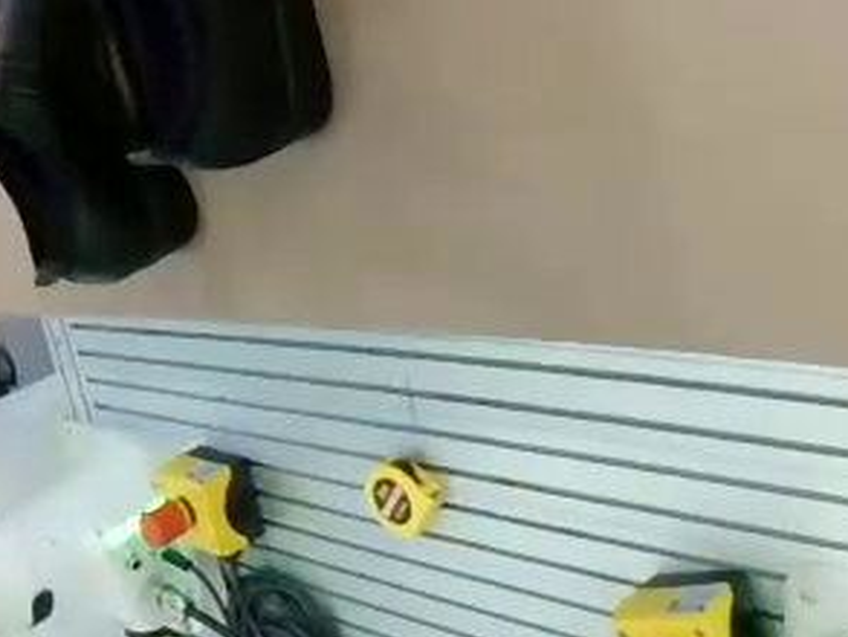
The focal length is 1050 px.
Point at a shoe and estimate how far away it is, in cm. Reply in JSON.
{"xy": [50, 125], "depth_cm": 53.0}
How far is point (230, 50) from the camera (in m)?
0.434
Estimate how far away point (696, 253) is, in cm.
41.5
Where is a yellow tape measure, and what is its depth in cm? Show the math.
Pixel: (406, 499)
Endpoints: (375, 473), (430, 520)
Size in pixels = √((430 - 375)² + (520 - 473)²) = 72 px
Physical size ≈ 5.7 cm
Distance = focal length · physical size / size in pixels = 1050 · 5.7 / 72 = 83.1 cm
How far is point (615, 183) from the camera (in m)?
0.425
